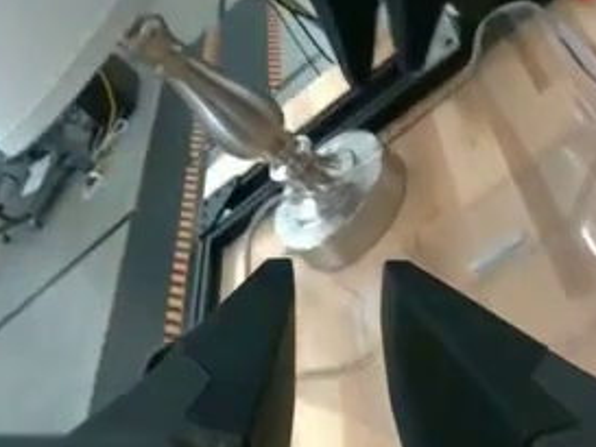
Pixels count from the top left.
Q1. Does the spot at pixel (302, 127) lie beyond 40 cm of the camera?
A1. Yes

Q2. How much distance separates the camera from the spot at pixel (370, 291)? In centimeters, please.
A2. ~56.4 cm

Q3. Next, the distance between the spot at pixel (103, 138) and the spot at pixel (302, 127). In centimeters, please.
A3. ~389.5 cm

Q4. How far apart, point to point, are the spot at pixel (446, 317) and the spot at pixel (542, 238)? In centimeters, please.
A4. ~41.3 cm

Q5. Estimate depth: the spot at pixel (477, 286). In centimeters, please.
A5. ~49.1 cm

